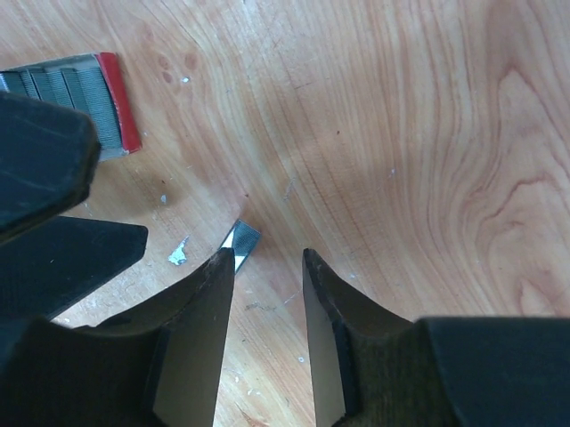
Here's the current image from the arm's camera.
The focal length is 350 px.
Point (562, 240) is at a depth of 0.131 metres.
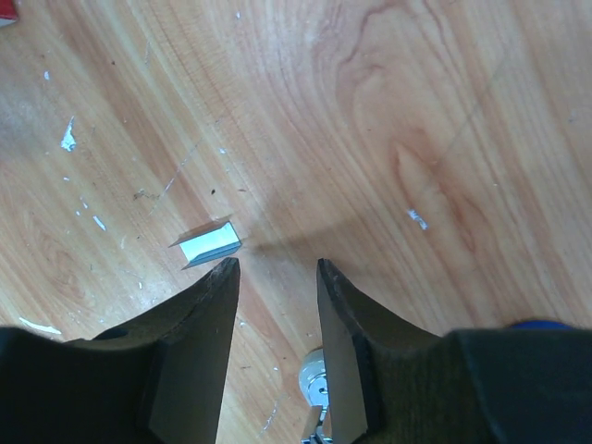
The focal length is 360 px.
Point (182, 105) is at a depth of 0.144 metres.
